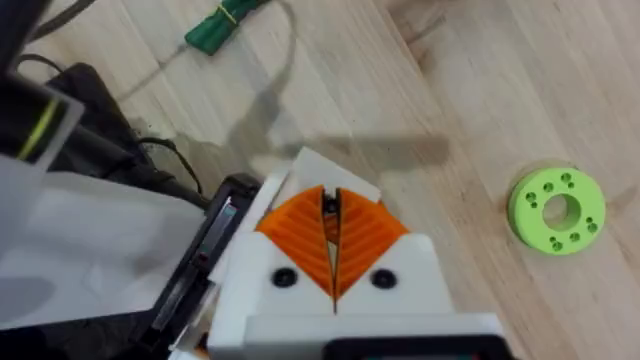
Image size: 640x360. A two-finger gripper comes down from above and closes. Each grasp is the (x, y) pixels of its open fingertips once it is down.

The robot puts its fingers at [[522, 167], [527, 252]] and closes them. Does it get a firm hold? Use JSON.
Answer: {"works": true}

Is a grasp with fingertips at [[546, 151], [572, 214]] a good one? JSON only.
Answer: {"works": false, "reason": "finger_hits_object"}

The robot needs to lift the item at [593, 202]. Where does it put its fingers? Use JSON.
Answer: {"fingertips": [[533, 258], [549, 212]]}

